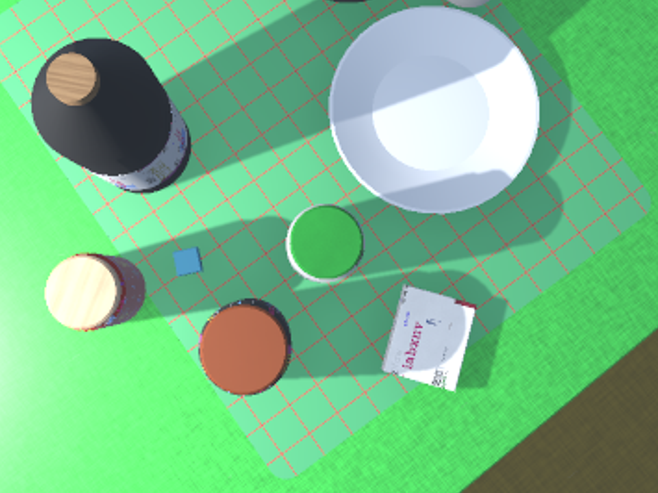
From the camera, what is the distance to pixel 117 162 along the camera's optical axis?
686mm

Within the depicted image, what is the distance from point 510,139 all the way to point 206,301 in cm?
30.9

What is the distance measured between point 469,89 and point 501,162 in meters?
0.073

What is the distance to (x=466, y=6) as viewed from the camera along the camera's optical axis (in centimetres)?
92.2

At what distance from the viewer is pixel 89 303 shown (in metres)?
0.765

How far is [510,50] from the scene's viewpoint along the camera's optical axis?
903mm

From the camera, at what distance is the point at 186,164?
0.903 m

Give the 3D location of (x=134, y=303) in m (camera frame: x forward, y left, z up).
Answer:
(0.843, 0.162, -0.047)

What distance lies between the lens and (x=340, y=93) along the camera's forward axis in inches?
35.33

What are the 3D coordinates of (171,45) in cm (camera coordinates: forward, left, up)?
(91.4, 14.5, 18.5)

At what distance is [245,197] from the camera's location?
2.991 feet

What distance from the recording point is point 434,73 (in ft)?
3.014
